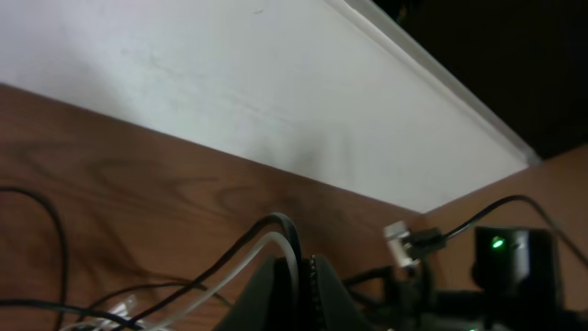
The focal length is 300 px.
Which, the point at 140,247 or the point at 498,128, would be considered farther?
the point at 498,128

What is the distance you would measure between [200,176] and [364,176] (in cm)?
42.4

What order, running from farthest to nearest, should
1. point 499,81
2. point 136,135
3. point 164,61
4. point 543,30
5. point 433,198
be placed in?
point 433,198
point 499,81
point 543,30
point 136,135
point 164,61

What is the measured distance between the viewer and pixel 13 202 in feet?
1.191

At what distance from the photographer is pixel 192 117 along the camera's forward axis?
523 millimetres

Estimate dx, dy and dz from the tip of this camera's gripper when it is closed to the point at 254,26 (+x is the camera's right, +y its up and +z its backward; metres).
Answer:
(-0.055, 0.218, -0.297)

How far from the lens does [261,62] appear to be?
0.442 m

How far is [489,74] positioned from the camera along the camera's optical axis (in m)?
0.654

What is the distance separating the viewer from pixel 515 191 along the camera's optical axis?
86.2 centimetres

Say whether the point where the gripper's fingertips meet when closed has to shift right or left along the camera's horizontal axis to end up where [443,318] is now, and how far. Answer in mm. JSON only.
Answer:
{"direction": "right", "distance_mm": 152}

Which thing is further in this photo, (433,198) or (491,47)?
(433,198)

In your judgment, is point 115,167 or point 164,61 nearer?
point 164,61

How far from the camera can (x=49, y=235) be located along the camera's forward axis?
370 millimetres

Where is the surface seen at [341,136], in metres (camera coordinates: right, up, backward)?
(0.094, 0.061, -0.622)

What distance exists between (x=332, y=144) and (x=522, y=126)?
1.722ft

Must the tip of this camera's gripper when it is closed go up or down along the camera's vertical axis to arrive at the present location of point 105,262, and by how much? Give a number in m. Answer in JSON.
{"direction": "down", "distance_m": 0.095}

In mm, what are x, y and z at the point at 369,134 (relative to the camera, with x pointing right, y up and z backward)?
(154, 65, -627)

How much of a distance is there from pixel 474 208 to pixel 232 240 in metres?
0.796

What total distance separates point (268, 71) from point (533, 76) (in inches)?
23.98

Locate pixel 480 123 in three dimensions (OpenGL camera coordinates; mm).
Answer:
(405, 93, -650)

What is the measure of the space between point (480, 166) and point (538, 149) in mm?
182

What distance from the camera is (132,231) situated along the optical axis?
17.10 inches

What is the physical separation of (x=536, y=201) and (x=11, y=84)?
1160 millimetres

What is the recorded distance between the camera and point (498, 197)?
0.897 m

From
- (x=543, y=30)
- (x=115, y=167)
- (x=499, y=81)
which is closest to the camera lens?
(x=115, y=167)

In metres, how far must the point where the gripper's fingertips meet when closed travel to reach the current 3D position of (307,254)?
0.559

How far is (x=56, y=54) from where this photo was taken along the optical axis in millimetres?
393
